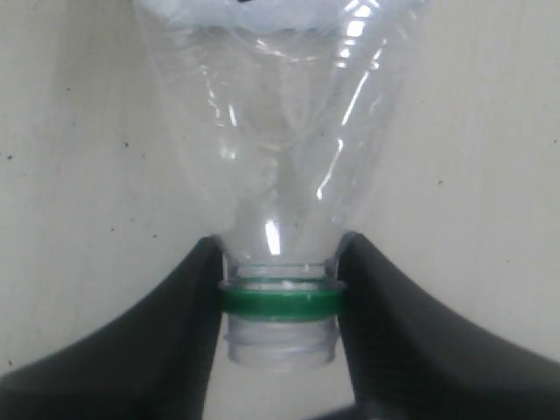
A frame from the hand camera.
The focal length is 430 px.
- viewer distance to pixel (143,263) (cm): 14.7
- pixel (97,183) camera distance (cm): 14.9
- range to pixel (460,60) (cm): 14.3
